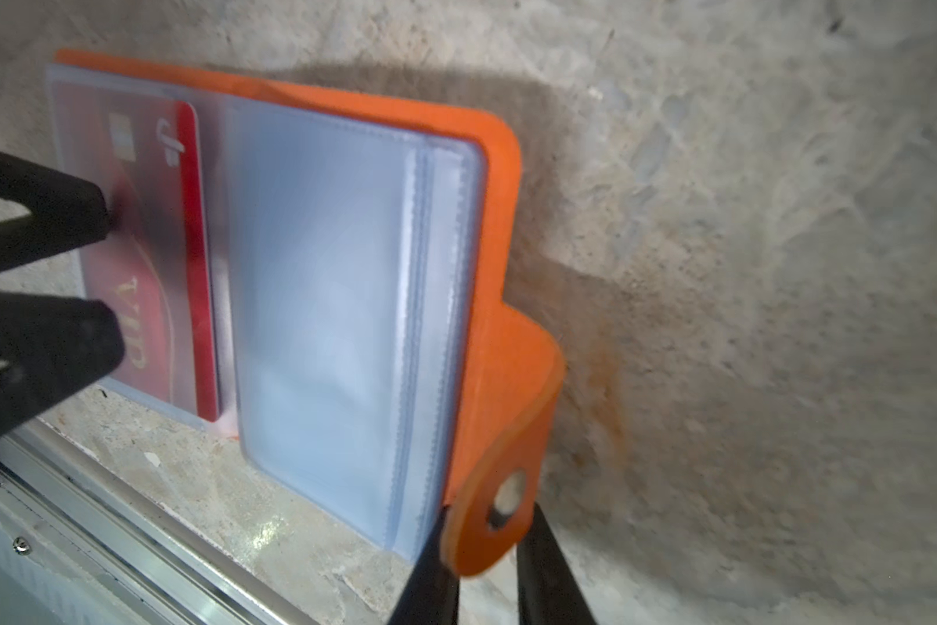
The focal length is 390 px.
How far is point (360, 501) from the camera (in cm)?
10.1
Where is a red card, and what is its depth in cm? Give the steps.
Position in the image: (129, 142)
Opposite edges: (122, 92), (154, 396)
Span in the image = √((154 − 122)² + (396 − 92)²) = 306 px
Actual span ≈ 8.1 cm
Distance from the camera = focal length × actual span / span in the image = 390 × 8.1 / 306 = 10.3 cm
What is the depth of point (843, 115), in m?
0.06
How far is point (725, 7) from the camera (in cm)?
6.4
